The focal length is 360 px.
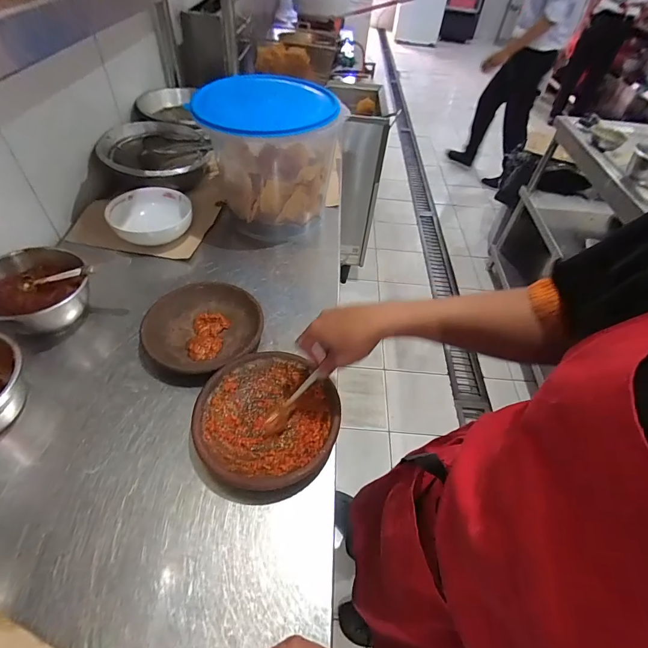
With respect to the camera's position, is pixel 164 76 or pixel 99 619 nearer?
pixel 99 619

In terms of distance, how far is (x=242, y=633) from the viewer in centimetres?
38.8

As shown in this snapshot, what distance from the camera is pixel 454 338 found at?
1.402ft

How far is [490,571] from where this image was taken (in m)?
0.271

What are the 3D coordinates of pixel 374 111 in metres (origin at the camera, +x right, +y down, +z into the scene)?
(0.236, -1.001, 1.711)

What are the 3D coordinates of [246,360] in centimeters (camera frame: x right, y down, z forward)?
(-12.2, 5.7, 56.8)

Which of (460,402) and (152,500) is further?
(460,402)

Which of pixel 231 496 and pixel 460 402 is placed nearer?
pixel 231 496

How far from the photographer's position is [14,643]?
0.944 ft

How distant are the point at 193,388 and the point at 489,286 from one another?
2.047 metres

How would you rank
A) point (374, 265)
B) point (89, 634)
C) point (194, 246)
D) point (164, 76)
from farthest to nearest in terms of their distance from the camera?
point (374, 265), point (164, 76), point (194, 246), point (89, 634)

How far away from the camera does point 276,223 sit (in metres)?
0.814

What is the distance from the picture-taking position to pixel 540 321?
39.3cm

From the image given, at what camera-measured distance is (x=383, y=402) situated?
60.74 inches

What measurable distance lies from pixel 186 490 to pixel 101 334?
0.381m

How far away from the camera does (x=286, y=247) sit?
0.828m

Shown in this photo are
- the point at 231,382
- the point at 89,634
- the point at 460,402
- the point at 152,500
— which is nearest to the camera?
the point at 89,634

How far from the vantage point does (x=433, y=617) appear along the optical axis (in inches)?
14.97

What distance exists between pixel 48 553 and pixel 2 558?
0.433 feet

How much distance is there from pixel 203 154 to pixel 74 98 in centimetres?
29.0

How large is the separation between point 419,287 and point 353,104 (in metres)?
0.975

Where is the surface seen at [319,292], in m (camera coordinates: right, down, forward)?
(-0.009, -0.066, 0.759)

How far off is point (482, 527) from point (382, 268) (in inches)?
81.58
